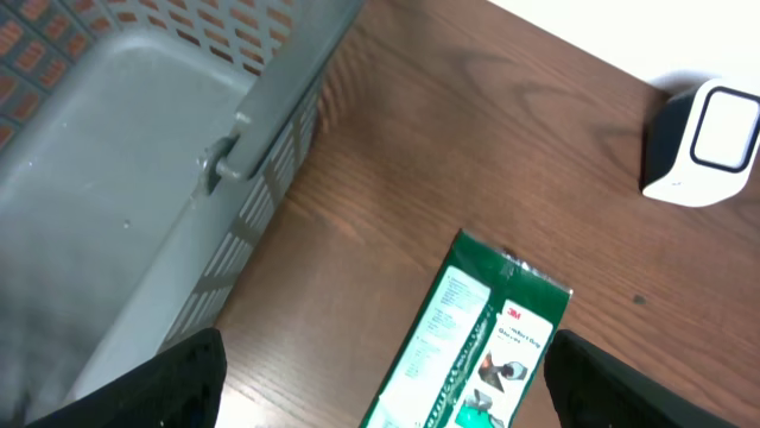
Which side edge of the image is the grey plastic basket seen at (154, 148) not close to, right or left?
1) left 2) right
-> 2
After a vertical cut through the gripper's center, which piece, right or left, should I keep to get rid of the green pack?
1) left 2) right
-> 1
